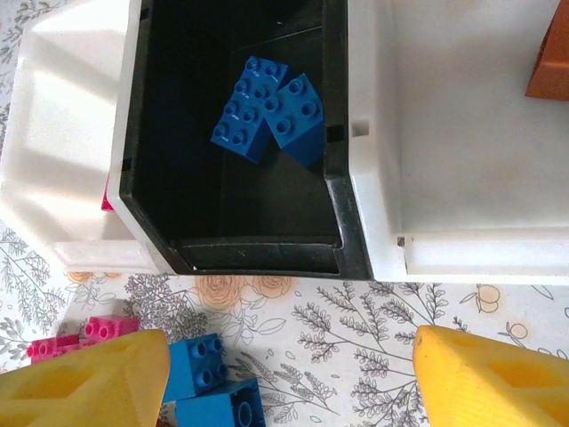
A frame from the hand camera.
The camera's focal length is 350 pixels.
Is 90 millimeters more than the distance from the fingertips to the black tray near (231,213)?
no
Is 350 millimeters more than the distance from the fingertips to the orange-brown brick near (551,62)?
yes
